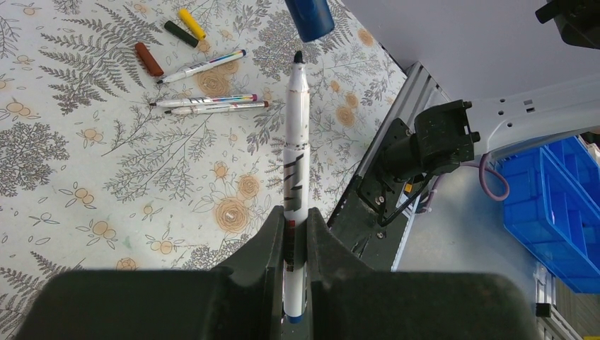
Looking at the spot at (535, 226) and the spot at (299, 233), what sits nearer the lens is the spot at (299, 233).
Along the camera's viewing axis, the spot at (314, 185) is 43 centimeters out.
The z-distance from the camera to the spot at (65, 239) is 26 centimeters.
From the lens, the spot at (388, 146) is about 52 centimeters away.
The straight-line distance between the spot at (388, 146) and the spot at (314, 185) is 17 centimeters.
